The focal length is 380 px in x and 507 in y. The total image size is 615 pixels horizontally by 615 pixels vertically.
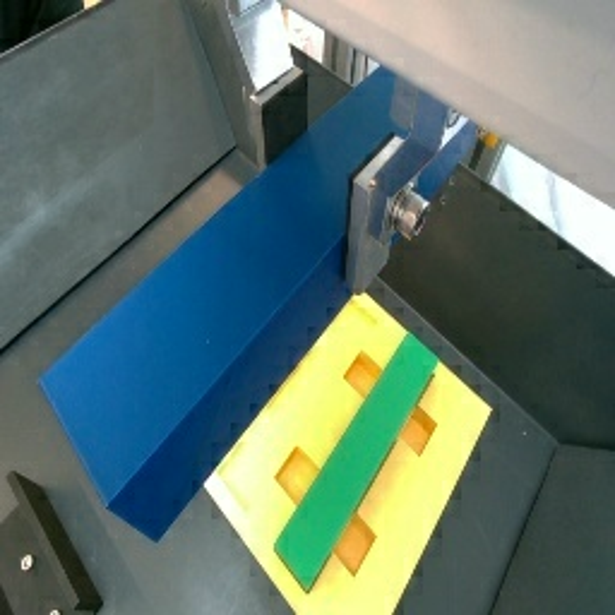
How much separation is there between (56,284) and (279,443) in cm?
33.3

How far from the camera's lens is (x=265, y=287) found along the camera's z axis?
125mm

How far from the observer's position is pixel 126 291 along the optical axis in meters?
0.490

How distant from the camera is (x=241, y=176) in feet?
1.891

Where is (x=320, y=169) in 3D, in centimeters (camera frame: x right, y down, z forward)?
(0.8, -4.1, 15.0)

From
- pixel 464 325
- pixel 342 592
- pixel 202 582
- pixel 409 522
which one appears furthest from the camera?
pixel 464 325

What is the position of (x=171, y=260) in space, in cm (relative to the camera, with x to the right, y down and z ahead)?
(-4.5, -1.2, 13.1)

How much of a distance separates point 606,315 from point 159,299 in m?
0.365

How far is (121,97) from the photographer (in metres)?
0.507

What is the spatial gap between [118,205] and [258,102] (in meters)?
0.443

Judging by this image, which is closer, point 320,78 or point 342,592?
point 342,592

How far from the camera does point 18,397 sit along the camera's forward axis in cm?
42.9

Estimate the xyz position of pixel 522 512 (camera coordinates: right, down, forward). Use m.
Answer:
(0.230, 0.160, 0.385)

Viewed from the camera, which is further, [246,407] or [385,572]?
[385,572]

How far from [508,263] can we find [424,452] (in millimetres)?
160

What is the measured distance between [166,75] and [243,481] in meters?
0.438

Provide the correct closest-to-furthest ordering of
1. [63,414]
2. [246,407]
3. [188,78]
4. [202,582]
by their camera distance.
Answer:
[63,414] → [246,407] → [202,582] → [188,78]

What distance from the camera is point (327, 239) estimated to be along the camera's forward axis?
0.133 m

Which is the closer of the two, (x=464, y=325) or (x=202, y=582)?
(x=202, y=582)

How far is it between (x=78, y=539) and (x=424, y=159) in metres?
0.418

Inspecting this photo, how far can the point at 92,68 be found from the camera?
48.8 cm

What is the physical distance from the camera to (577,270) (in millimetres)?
320

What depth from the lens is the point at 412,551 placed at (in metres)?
0.321
